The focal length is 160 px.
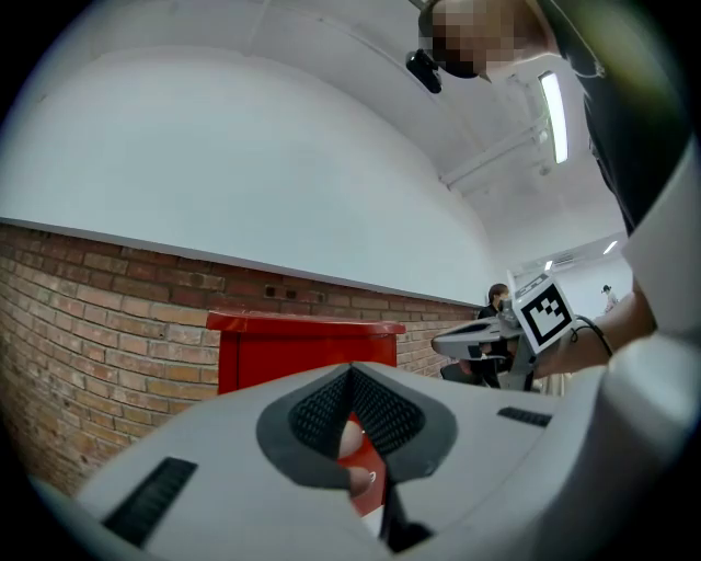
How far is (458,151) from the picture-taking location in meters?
1.581

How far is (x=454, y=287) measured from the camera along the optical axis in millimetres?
1105

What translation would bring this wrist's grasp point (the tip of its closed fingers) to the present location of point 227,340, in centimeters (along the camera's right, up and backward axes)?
(-17.3, -2.5, -7.4)

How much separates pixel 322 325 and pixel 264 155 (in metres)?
0.635

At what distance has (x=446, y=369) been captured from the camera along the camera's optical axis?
32.80 inches

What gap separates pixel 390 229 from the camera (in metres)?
0.789

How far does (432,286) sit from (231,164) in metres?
1.081

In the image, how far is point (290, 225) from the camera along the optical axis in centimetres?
49.5

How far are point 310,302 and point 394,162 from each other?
3.691 ft

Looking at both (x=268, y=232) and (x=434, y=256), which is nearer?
(x=268, y=232)

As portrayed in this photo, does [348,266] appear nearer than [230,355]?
No

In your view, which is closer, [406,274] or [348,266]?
[348,266]

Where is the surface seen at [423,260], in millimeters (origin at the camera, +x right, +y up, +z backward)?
(418, 122, -914)

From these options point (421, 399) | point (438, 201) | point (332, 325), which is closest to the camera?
point (421, 399)

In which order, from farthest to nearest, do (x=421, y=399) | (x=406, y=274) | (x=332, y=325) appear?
(x=406, y=274), (x=332, y=325), (x=421, y=399)

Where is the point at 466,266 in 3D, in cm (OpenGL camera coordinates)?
(108.5, 13.6, -138.4)

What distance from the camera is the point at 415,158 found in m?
1.340

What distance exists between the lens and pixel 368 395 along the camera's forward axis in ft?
0.286

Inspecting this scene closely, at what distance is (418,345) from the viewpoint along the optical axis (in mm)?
948

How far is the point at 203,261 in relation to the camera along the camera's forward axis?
43.3 centimetres

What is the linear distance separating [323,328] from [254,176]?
21.02 inches

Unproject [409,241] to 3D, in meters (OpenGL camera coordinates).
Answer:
(0.316, 0.216, -0.864)

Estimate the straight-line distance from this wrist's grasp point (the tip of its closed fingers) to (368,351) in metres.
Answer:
0.214

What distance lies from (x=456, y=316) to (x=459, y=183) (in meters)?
1.628

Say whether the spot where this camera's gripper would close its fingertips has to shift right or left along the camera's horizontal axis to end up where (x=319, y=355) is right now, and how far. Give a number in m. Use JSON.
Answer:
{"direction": "left", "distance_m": 0.060}

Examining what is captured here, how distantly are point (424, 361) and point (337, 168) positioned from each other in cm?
119.8

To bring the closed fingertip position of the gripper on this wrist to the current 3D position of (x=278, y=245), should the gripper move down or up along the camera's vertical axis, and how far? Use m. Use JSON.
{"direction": "up", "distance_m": 0.157}
